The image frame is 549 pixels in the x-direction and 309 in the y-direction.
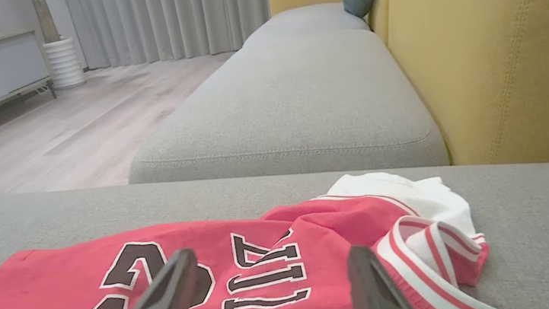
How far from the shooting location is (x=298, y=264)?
23.8 centimetres

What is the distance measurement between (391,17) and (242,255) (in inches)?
50.63

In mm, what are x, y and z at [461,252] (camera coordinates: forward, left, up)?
(221, -113, -59)

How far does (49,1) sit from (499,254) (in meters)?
4.17

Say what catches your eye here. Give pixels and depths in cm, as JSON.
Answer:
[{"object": "yellow backrest", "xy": [541, 39], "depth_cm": 46.6}, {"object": "garment", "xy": [250, 306], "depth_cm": 22.7}]

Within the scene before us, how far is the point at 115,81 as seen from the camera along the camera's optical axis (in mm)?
3287

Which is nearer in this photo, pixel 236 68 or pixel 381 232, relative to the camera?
pixel 381 232

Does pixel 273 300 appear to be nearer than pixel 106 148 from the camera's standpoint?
Yes

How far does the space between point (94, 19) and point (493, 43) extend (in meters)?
4.11

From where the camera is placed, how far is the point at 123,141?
73.03 inches

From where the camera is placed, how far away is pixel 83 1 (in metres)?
3.85

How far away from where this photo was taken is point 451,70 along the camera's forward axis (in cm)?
65.2

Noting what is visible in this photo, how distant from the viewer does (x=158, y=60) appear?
397.4 cm

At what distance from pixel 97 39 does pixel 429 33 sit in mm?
3881

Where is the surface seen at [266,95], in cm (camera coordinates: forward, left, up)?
(79.2, 1.6, 11.5)

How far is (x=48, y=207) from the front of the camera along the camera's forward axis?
0.46m

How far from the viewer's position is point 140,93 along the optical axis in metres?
2.73

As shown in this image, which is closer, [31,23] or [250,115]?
[250,115]
